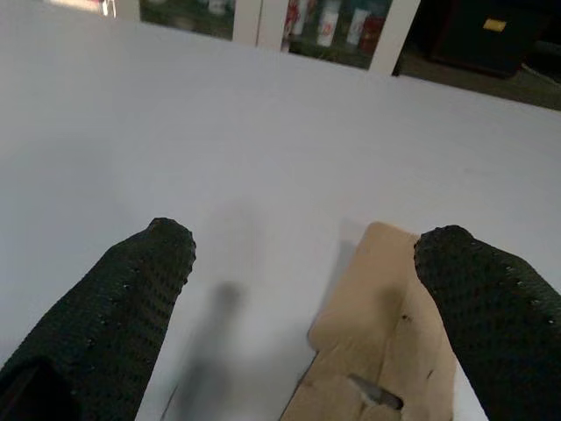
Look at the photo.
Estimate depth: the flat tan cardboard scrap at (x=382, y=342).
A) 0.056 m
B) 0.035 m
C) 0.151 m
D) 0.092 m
C
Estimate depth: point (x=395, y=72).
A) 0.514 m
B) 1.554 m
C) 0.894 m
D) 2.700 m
C
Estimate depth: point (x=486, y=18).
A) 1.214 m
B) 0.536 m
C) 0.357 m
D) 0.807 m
D
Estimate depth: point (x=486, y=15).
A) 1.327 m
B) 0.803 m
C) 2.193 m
B
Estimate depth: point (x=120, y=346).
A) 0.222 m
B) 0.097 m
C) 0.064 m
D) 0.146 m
C
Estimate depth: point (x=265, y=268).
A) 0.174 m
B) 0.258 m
A
